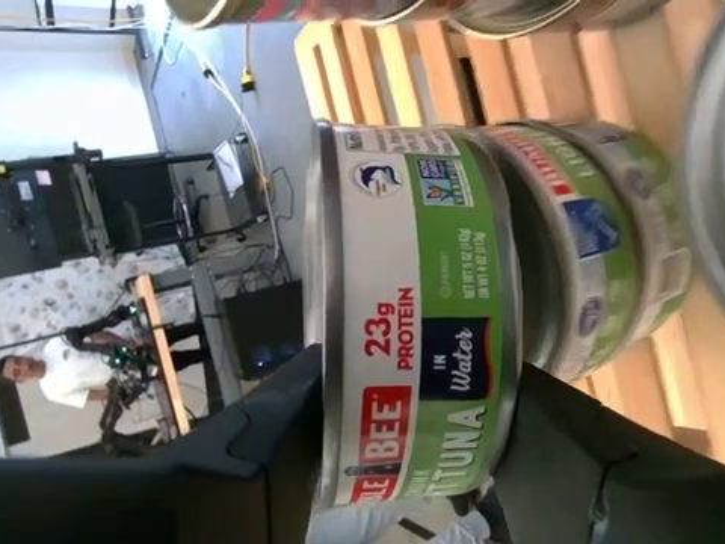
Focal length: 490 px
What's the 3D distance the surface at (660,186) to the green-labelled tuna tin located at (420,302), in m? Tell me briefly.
It's about 0.092 m.
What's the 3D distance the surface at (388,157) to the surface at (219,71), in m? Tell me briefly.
It's about 3.363 m.
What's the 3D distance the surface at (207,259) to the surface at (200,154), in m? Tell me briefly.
It's about 0.806 m.
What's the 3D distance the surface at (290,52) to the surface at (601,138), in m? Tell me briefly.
It's about 2.372 m.
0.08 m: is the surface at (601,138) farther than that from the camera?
yep
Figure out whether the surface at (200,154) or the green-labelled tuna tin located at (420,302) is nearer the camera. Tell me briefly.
The green-labelled tuna tin located at (420,302).
